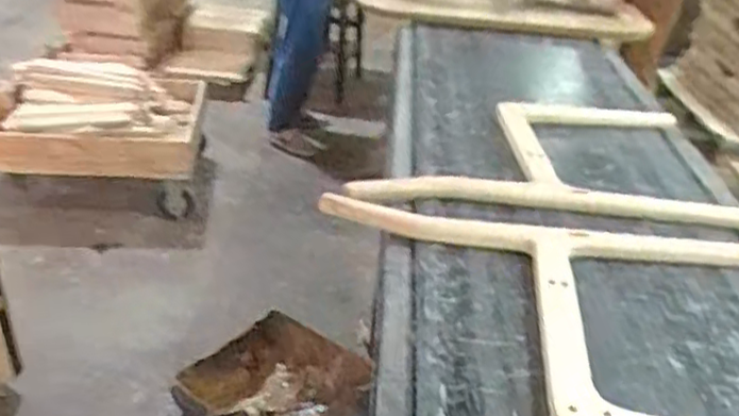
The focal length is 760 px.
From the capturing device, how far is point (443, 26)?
242.2 centimetres

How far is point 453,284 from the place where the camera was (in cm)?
116.0

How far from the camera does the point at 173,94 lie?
2.375 meters

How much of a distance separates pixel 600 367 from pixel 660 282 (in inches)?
12.44

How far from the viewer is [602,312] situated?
1114 millimetres

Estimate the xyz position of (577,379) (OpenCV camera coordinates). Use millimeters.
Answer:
(259, 213, 952)

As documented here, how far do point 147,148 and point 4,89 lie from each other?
0.427m

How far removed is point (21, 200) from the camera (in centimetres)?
232.5

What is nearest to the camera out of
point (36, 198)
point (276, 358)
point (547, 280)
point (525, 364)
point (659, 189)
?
point (525, 364)

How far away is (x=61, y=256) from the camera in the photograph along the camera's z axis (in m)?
2.142

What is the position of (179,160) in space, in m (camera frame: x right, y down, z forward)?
(-0.581, -0.146, 2.310)

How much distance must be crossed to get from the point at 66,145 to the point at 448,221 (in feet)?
4.272

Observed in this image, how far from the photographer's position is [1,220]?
7.790 ft

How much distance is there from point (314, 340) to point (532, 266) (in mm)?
849

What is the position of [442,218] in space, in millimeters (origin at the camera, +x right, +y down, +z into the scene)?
(127, 18, 1324)

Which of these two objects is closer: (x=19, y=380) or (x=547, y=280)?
(x=547, y=280)

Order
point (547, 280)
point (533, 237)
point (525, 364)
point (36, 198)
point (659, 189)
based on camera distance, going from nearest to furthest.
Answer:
point (525, 364)
point (547, 280)
point (533, 237)
point (659, 189)
point (36, 198)

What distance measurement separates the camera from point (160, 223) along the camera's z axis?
8.103 feet

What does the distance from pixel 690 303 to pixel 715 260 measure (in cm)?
13.5

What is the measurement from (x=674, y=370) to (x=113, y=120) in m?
1.616

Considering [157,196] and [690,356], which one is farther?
[157,196]

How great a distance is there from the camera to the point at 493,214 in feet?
4.549
